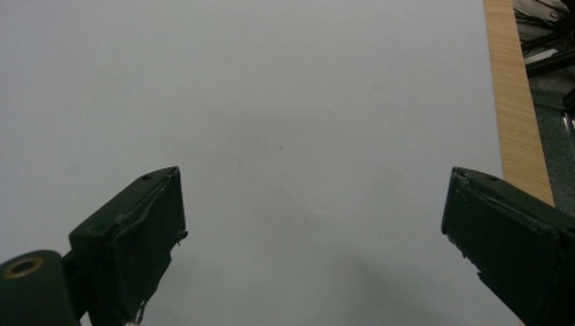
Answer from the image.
Determine whether the surface at (520, 99) is positioned at a distance of less than 90 mm from the camera. Answer: no
Which is the more distant of the surface at (384, 57) and the surface at (191, 127)? Answer: the surface at (384, 57)
What is the Euclidean distance between the surface at (191, 127) and the surface at (299, 211)? I need it in mm. Answer: about 76 mm
depth check: the surface at (522, 74) beyond the surface at (175, 235)? Answer: yes
How far back from the lens is the surface at (490, 186)? I need it in mm. Answer: about 77 mm
How far off is the surface at (299, 211) from whoever took this picture? I need it in mm. Answer: about 141 mm
For the log: distance between the surface at (384, 57) and the surface at (522, 74)? I need it in mm. Answer: about 119 mm
